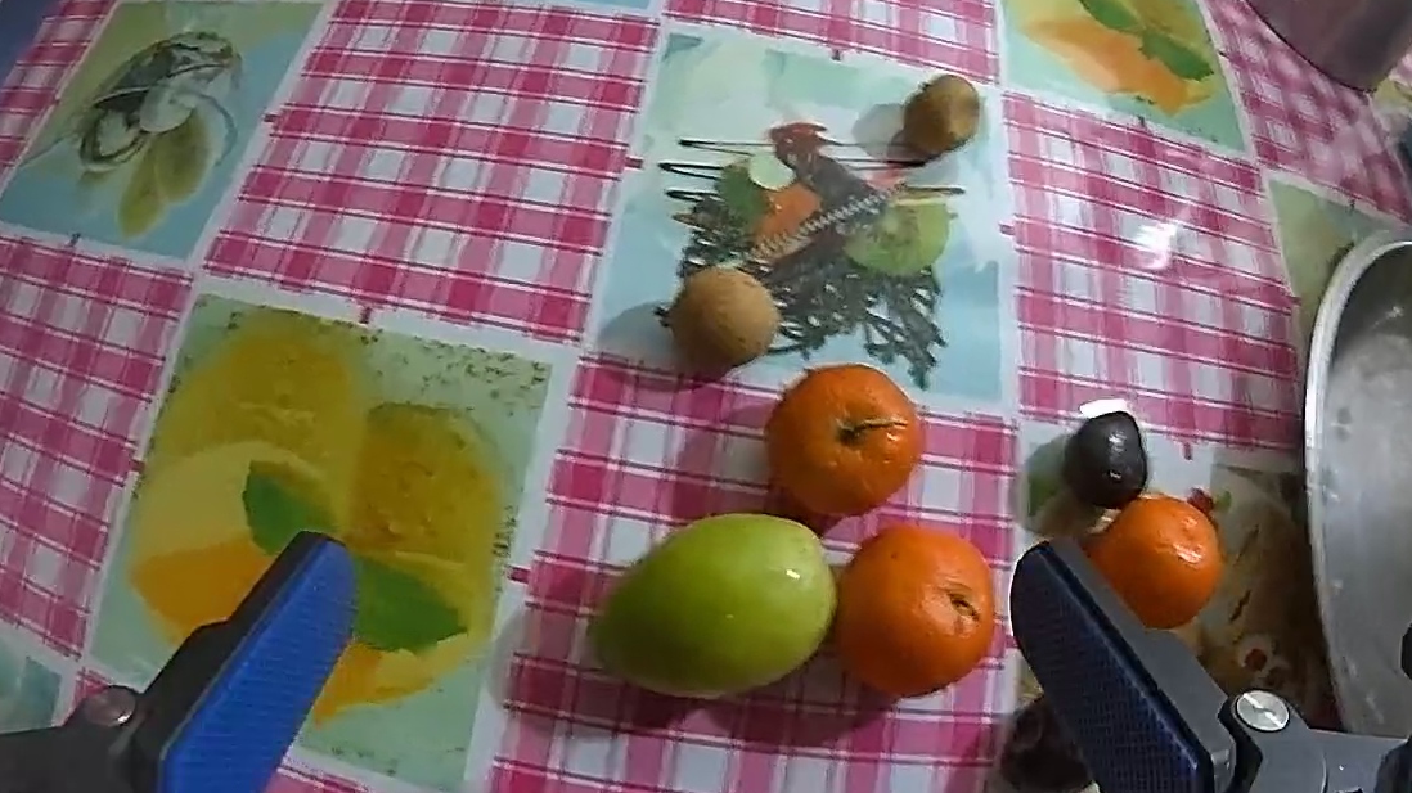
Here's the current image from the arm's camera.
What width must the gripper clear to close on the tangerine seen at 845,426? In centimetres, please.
4 centimetres
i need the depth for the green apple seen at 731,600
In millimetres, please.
151 millimetres
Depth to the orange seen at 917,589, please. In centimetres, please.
15 centimetres
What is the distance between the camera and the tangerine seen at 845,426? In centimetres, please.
17 centimetres
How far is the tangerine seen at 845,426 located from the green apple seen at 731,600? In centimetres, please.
5 centimetres
